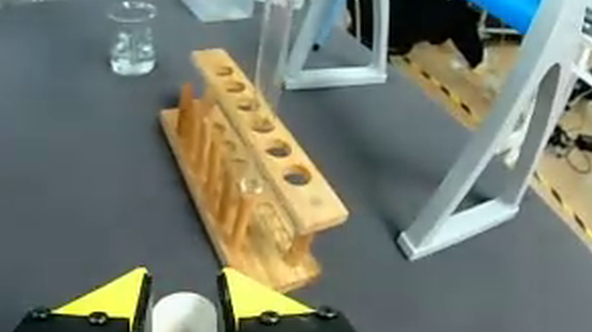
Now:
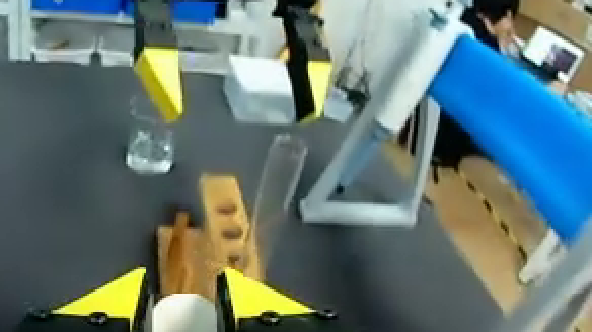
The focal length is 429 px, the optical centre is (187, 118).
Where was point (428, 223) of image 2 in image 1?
[397, 78]
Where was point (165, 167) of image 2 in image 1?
[147, 67]
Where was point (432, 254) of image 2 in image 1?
[405, 100]
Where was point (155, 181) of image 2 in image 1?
[143, 80]
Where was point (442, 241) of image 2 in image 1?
[412, 91]
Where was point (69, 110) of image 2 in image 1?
[43, 39]
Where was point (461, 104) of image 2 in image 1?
out of view
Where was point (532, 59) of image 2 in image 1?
out of view
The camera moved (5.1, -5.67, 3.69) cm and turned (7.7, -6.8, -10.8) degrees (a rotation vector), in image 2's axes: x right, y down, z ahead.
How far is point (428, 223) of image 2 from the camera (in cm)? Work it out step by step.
Same point in image 1: (397, 78)
Lens distortion: too large to triangulate
Estimated depth ≈ 50.6 cm
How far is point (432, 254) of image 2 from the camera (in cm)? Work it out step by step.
Same point in image 1: (405, 100)
Lens distortion: too large to triangulate
Estimated depth ≈ 45.1 cm
